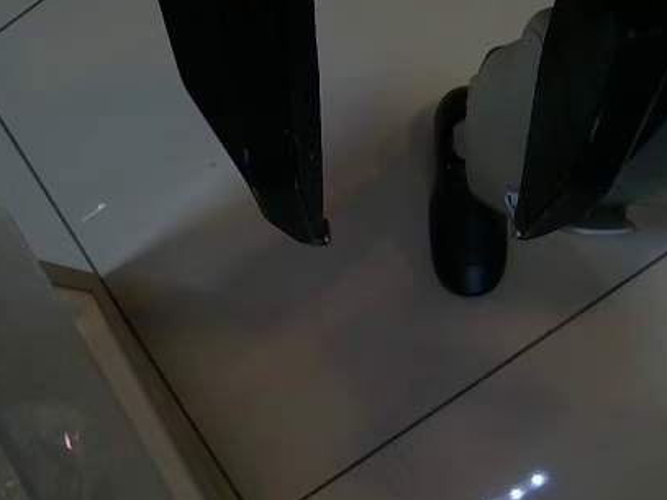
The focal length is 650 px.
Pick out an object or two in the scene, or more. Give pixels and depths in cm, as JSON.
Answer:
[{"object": "floor tiles", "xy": [412, 450], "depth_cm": 61.1}]

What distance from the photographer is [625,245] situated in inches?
24.48

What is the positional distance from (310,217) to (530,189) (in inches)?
1.42

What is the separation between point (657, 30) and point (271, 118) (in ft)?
0.143

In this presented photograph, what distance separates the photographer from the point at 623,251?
619 mm

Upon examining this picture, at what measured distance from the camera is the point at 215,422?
627mm

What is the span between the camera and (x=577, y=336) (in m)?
0.611

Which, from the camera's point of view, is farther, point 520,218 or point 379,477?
point 379,477

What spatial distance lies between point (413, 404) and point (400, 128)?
0.276 meters

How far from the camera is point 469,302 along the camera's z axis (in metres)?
0.630

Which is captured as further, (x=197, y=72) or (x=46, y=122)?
(x=46, y=122)

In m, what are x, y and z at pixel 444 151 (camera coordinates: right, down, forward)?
(0.107, -0.094, 0.630)

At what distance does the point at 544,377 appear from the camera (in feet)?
1.996

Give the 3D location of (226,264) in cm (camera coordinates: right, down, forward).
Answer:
(-10.7, 1.6, 65.4)

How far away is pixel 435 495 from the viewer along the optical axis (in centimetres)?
60.2

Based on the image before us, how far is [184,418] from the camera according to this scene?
2.073 ft

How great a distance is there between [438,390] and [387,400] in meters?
0.051

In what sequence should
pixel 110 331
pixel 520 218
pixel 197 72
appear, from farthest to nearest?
pixel 110 331, pixel 520 218, pixel 197 72
